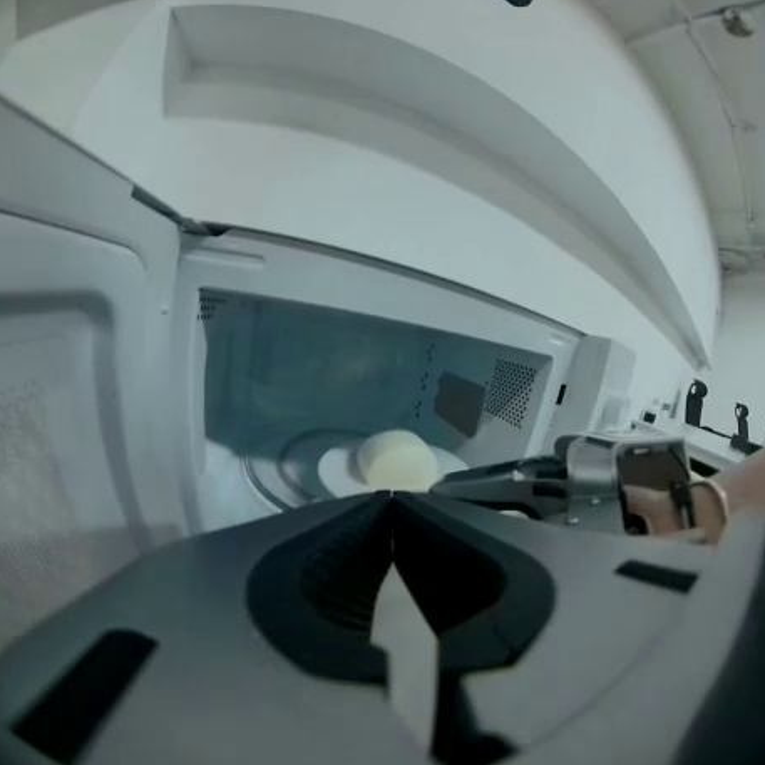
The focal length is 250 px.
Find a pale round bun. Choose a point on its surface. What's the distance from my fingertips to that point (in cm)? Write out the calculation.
Where the fingertips would meet: at (414, 484), depth ≈ 11.0 cm
Pale round bun: at (390, 459), depth ≈ 21.4 cm
Forward = object depth - fingertip depth = 21.4 - 11.0 = 10.4 cm
Right of the fingertips ≈ -1.3 cm
Down from the fingertips ≈ 2.6 cm
Straight-line distance = √(forward² + right² + down²) = √(10.4² + (-1.3)² + 2.6²) = 10.8 cm
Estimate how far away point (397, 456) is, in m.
0.216
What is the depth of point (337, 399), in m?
0.407
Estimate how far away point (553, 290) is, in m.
0.654
